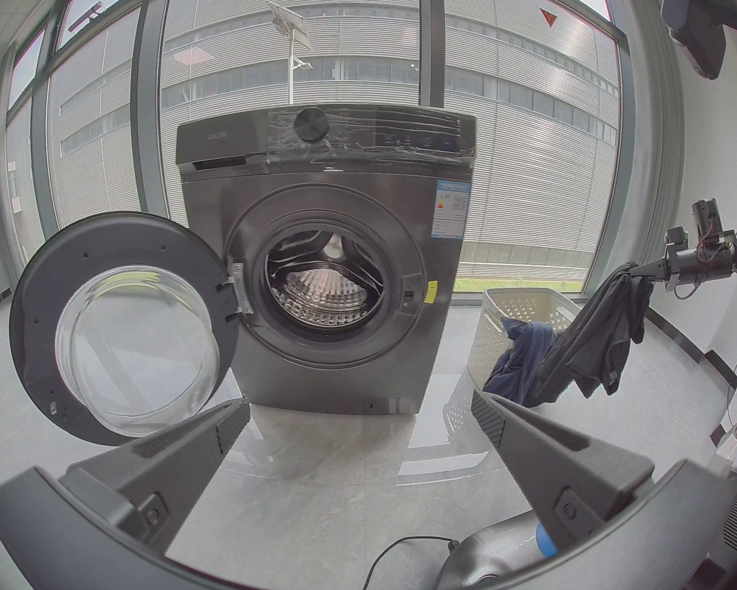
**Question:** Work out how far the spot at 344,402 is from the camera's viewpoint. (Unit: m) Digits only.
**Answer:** 0.692

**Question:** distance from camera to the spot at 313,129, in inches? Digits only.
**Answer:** 12.9

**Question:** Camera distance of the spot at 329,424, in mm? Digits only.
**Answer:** 704

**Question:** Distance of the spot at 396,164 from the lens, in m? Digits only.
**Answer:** 0.370

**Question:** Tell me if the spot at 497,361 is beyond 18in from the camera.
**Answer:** Yes.

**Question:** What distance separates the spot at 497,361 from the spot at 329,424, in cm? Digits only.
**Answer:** 57.2

